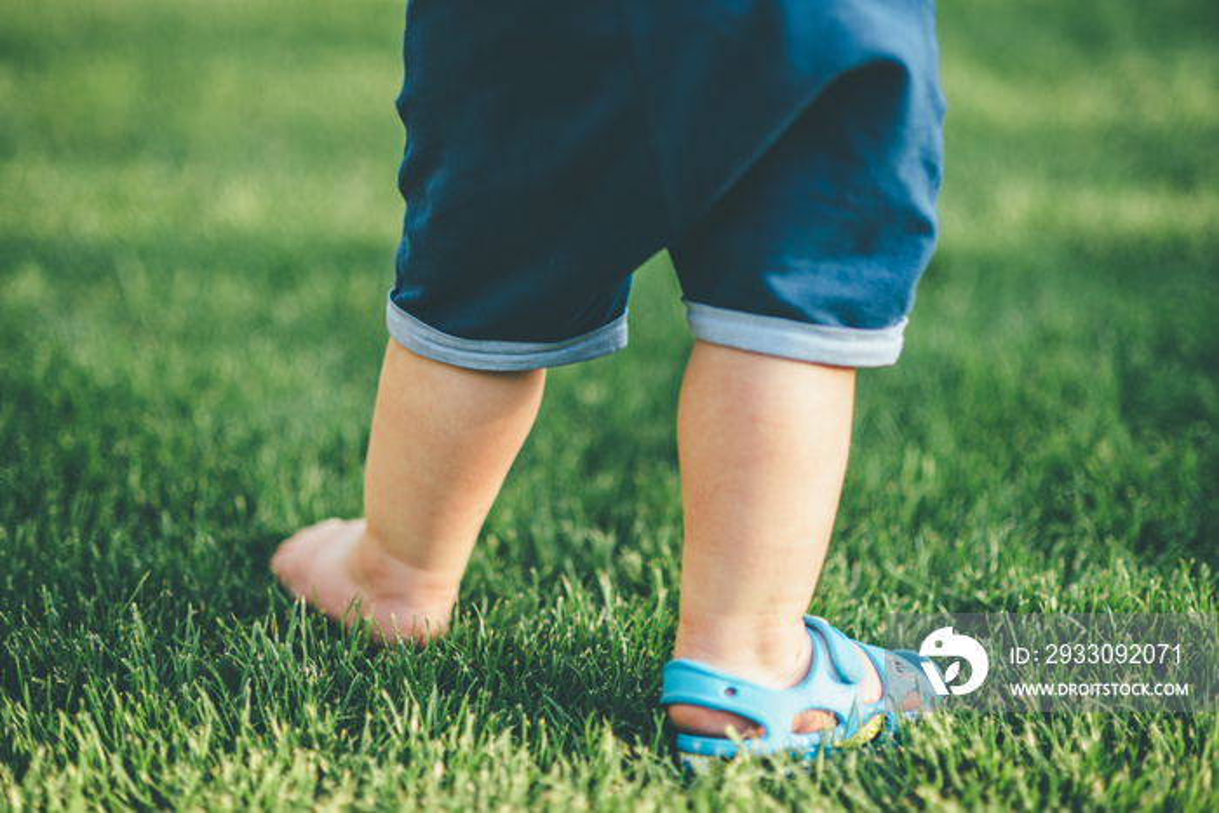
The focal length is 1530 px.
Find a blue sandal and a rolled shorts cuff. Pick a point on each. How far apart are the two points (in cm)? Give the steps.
Blue sandal: pixel (810, 695), depth ≈ 62.5 cm
Rolled shorts cuff: pixel (502, 349), depth ≈ 63.7 cm
Difference in the image plane ≈ 19.1 cm
Depth difference = 63.7 - 62.5 = 1.2 cm
Distance = sqrt(difference in the image plane^2 + depth difference^2) = sqrt(19.1^2 + 1.2^2) = 19.1 cm
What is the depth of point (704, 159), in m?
0.568
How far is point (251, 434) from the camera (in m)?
0.915
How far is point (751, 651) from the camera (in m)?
0.616
